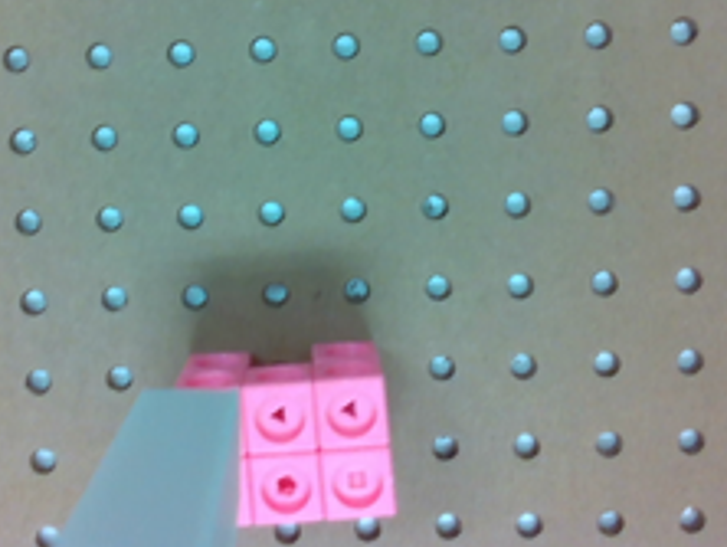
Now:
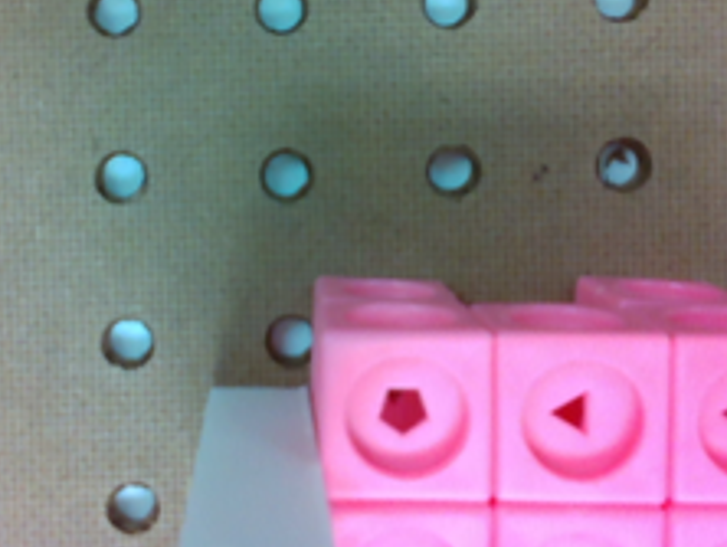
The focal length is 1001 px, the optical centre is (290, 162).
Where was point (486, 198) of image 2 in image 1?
[291, 307]
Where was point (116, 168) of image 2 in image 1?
[112, 293]
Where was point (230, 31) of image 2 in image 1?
[166, 228]
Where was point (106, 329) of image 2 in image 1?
[108, 371]
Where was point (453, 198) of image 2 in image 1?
[275, 307]
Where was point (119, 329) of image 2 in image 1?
[115, 371]
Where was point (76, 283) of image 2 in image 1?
[94, 350]
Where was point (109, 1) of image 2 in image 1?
[108, 213]
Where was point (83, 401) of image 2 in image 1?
[98, 406]
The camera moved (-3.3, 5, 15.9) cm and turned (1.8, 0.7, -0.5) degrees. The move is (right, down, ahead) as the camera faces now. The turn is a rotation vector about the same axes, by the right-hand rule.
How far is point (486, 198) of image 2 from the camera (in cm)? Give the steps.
Match in image 1: (291, 307)
Lens distortion: small
Without the rotation = (291, 307) rotated by (-1.8, -0.7, 0.5) degrees = (277, 339)
Shift in x = 277 − 486 = -209 px
Pixels from centre = 277 − 290 = -13 px
Depth = (focal length × move right − pixels from centre × move ahead) / shift = (1001 × (-3.3) − (-13) × 15.9) / (-209) = (-3303.3 − (-206.7)) / (-209) = -3096.6 / (-209) = 14.8 cm
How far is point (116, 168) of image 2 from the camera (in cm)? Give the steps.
Match in image 1: (112, 293)
Lens distortion: small
Without the rotation = (112, 293) rotated by (-1.8, -0.7, 0.5) degrees = (97, 324)
Shift in y = 324 − 168 = 156 px
Pixels from centre = 324 − 162 = 162 px
Depth = (focal length × move down − pixels from centre × move ahead) / shift = (1001 × 5 − 162 × 15.9) / 156 = (5005 − 2575.8) / 156 = 2429.2 / 156 = 15.6 cm
